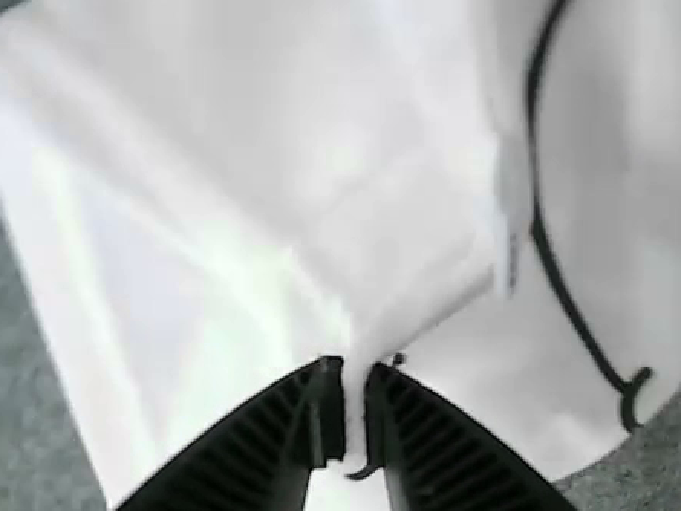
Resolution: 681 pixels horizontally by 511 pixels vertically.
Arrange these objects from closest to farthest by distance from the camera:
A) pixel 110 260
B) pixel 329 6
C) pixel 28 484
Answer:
pixel 329 6, pixel 110 260, pixel 28 484

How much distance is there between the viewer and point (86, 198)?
0.143 metres

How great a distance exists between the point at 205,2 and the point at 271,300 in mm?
59

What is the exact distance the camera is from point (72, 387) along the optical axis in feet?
0.562

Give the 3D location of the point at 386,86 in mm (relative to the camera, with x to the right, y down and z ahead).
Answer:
(9, -32, 133)

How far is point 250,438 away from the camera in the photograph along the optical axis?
0.343 ft

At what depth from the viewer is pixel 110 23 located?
13.2cm

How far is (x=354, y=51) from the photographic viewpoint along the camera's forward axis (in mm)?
132

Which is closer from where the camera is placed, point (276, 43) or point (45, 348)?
point (276, 43)

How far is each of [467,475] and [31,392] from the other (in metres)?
0.123

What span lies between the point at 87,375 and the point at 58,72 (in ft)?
0.235

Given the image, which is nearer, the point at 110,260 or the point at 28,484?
the point at 110,260

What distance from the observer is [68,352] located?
0.166 metres

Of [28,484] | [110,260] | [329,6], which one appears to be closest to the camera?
[329,6]

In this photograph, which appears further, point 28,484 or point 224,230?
point 28,484

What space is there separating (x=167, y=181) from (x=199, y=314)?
3.0 cm

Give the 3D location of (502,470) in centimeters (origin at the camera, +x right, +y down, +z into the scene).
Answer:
(2.2, 2.9, 9.3)

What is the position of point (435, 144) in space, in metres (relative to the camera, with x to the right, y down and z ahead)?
(0.018, -0.022, 0.135)

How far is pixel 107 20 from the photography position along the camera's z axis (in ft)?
0.433

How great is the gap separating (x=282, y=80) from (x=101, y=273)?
0.057 metres

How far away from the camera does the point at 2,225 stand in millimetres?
155

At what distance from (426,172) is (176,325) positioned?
64mm

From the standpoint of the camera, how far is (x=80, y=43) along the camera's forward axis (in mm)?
133
